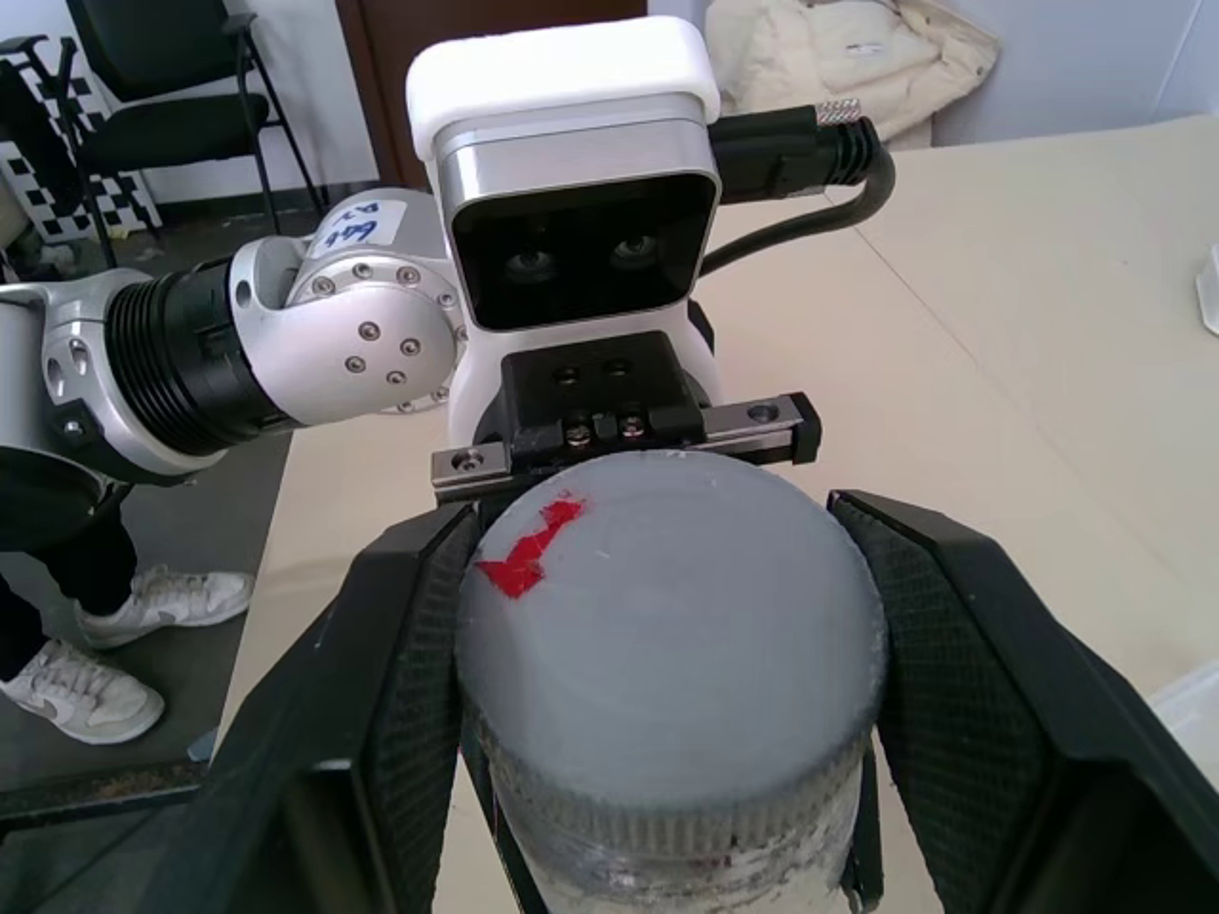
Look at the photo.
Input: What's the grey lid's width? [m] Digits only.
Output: 0.045
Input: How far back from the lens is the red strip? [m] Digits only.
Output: 0.085
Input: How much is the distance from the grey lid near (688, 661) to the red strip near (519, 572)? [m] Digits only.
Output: 0.022
